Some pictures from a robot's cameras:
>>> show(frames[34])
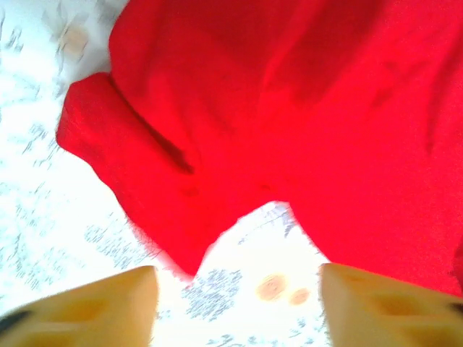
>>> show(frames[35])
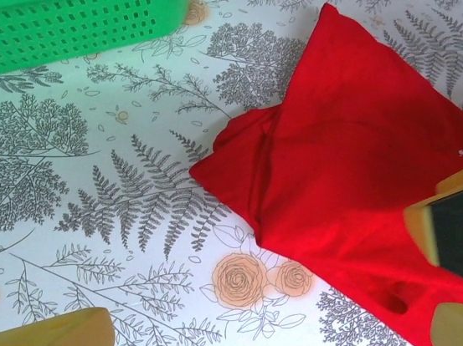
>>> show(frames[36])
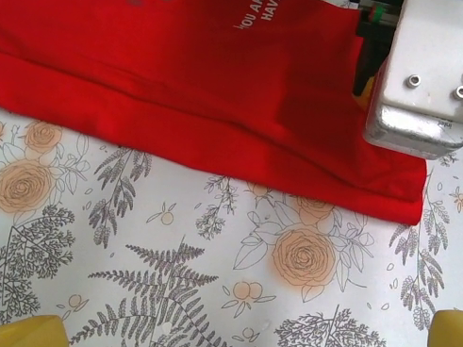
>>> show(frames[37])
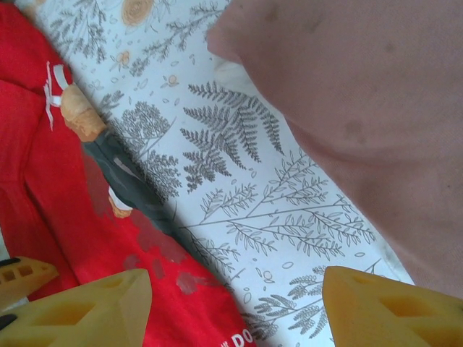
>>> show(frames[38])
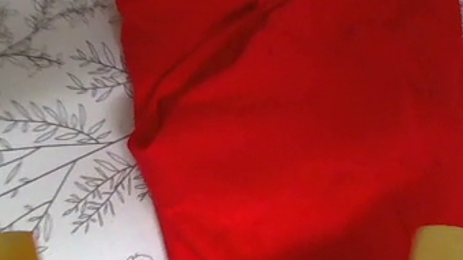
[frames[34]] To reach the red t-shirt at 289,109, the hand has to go right.
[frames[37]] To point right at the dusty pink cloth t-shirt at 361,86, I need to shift 5.1 cm to the right and 5.5 cm up.
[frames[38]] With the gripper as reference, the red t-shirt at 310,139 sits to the right.
